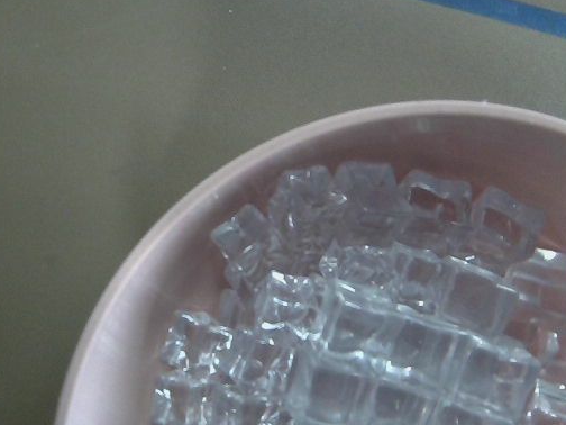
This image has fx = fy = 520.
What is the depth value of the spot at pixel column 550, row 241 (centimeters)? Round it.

19

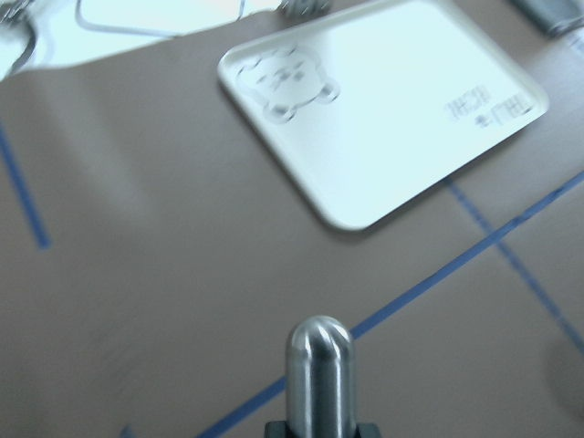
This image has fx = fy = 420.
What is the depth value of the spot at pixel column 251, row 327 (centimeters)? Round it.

40

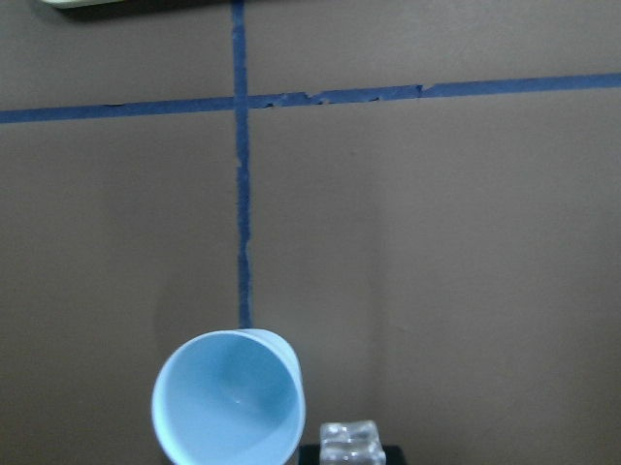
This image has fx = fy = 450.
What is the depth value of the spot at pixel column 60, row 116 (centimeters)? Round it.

34

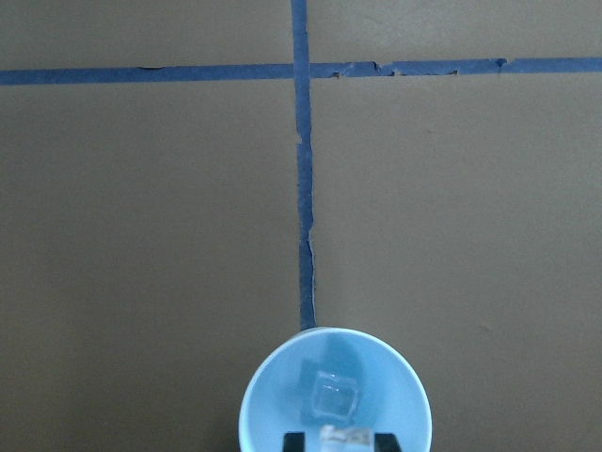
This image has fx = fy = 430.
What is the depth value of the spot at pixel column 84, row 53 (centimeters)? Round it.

28

